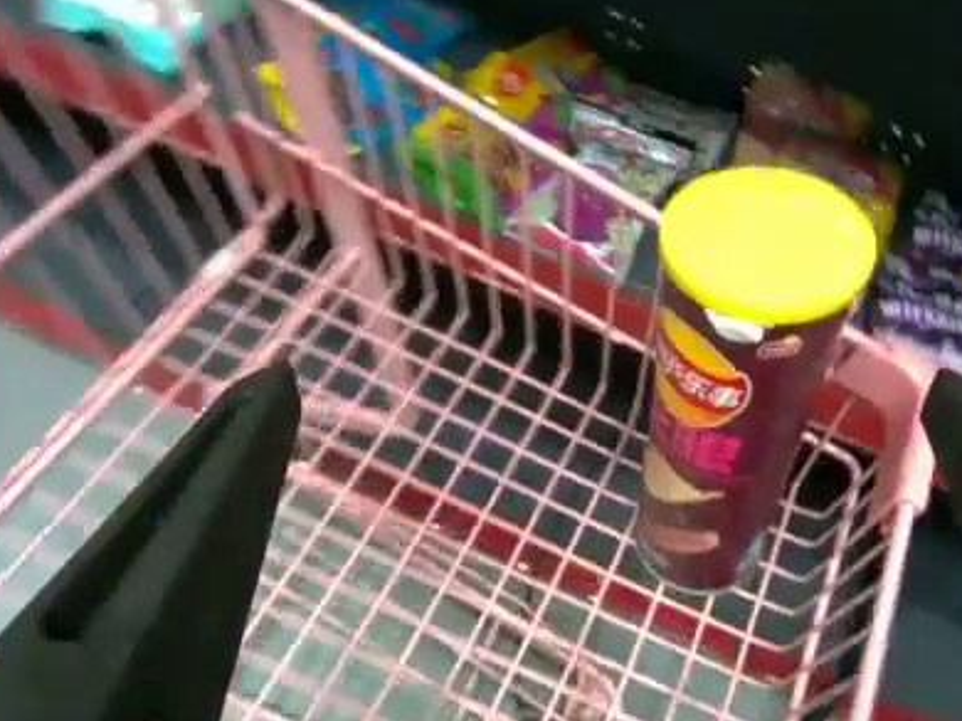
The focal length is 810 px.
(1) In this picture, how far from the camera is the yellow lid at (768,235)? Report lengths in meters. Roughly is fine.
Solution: It's 0.26 meters away.
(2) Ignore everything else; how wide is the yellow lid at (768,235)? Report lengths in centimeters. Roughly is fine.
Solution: Just about 7 centimeters.
